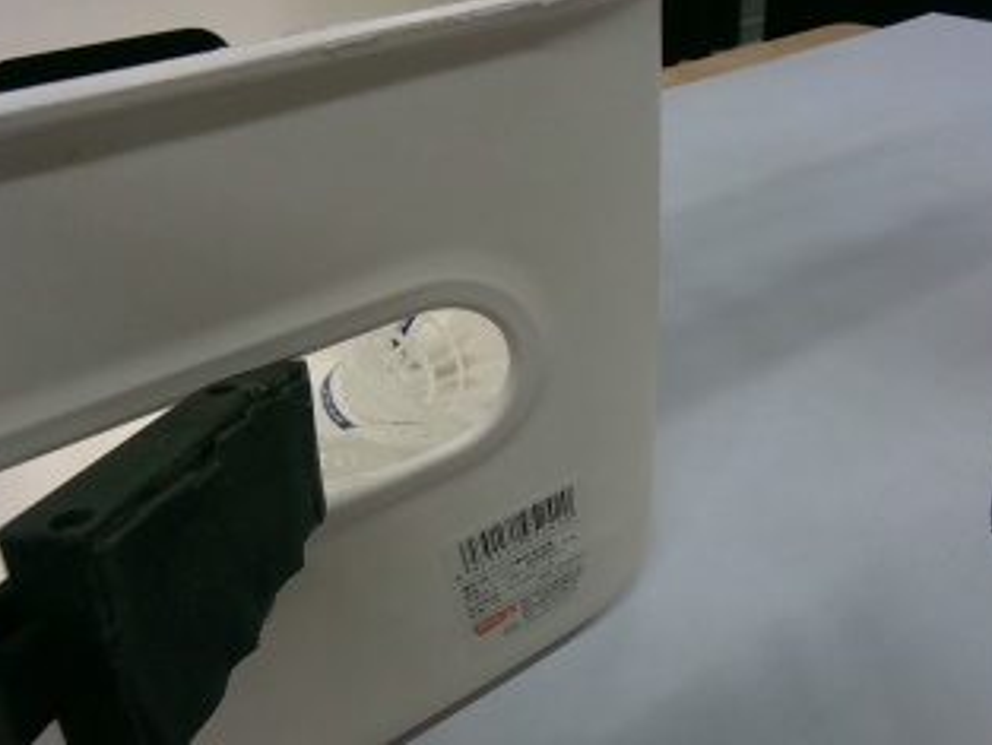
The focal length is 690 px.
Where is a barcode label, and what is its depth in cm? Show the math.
Position in the image: (515, 562)
Endpoints: (461, 599), (577, 541)
Size in the image = √((577 − 461)² + (599 − 541)²) = 130 px
Physical size ≈ 2.9 cm
Distance from the camera = focal length × physical size / size in the image = 690 × 2.9 / 130 = 15.4 cm
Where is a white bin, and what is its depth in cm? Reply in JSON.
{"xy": [198, 213], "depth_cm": 8.0}
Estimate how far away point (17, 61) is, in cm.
24.5
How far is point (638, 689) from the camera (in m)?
0.167
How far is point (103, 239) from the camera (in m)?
0.075
